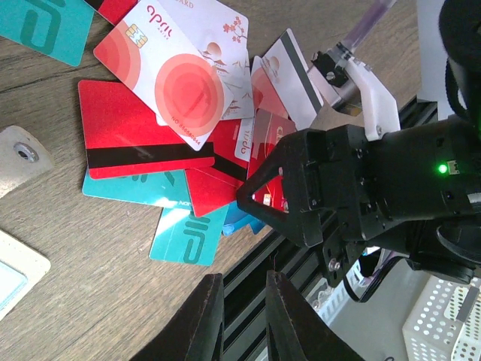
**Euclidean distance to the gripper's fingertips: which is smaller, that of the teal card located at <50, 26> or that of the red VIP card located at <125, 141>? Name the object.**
the red VIP card

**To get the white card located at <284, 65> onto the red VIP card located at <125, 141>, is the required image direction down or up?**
down

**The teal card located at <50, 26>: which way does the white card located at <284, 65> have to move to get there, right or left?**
left

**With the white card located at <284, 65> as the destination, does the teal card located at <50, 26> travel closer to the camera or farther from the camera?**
farther

